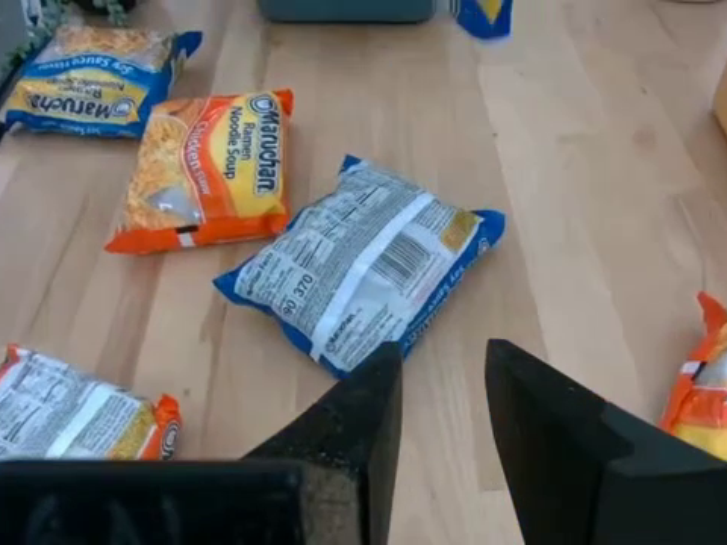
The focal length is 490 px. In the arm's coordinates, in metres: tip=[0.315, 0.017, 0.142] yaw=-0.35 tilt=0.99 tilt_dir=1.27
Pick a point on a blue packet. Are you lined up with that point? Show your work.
Blue packet: at (97, 77)
Spot straight below the gripper: (437, 501)
Error right in the picture ≈ -0.258 m
Error up in the picture ≈ 0.305 m
Picture right, in the arm's axes = (cos(yaw), sin(yaw)) = (cos(-0.35), sin(-0.35)) = (0.939, -0.343)
Picture up, in the arm's axes = (-sin(yaw), cos(yaw)) = (0.343, 0.939)
Move = error right · picture right + error up · picture up = -0.258 · (0.939, -0.343) + 0.305 · (0.343, 0.939) = (-0.138, 0.375) m
Target = tip + move = (0.315, 0.017) + (-0.138, 0.375) = (0.177, 0.392) m
Distance to move = √((-0.138)² + 0.375²) = 0.400 m
Lined up (within 0.02 m)? 0.400 ≥ 0.02, so no
